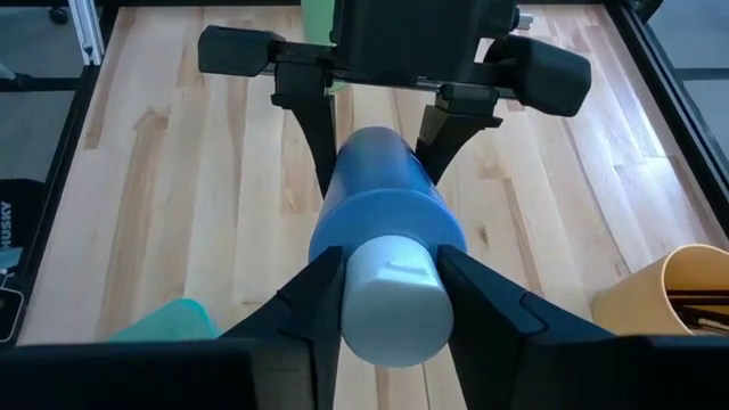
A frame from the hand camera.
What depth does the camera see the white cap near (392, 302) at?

8.8 centimetres

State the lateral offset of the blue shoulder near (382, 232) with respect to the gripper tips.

left by 0.5 centimetres

